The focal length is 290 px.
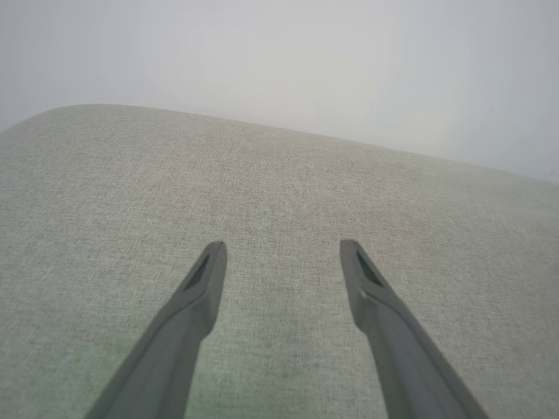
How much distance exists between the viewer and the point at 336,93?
0.47 metres

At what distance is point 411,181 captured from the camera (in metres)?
0.26

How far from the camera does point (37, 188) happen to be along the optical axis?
8.13 inches

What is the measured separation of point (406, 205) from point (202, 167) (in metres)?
0.17

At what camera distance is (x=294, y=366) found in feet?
0.45

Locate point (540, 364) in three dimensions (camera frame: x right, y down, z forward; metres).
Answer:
(0.141, 0.085, 0.147)

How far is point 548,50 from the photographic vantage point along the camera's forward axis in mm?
424

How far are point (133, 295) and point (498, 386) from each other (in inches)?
7.55

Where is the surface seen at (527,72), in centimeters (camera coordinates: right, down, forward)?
(41.9, -23.2, 44.9)

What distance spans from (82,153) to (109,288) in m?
0.15

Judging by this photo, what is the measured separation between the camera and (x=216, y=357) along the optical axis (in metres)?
0.13

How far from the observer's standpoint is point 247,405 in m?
0.12

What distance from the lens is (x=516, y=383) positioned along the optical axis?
13.8 cm

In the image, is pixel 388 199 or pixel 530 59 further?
pixel 530 59

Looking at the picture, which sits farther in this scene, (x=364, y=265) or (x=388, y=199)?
(x=388, y=199)

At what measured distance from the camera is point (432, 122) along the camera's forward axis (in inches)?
19.93

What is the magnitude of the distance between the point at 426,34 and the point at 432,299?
42.6cm

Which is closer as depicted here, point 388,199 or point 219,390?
point 219,390

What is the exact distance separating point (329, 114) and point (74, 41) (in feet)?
1.37

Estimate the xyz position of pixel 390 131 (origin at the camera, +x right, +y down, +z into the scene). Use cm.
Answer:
(20.4, -14.5, 51.7)

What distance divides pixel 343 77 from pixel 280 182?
31.3 cm

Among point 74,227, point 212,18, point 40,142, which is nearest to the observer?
point 74,227

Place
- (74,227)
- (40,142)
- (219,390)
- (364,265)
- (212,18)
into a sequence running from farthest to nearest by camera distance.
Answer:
(212,18), (40,142), (74,227), (219,390), (364,265)
